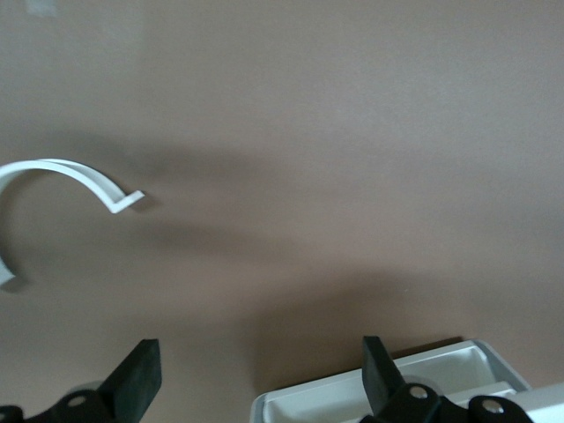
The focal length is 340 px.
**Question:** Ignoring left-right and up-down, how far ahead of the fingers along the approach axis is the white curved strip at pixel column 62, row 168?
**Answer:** 16.4 cm

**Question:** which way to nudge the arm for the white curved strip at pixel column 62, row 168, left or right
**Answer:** Left

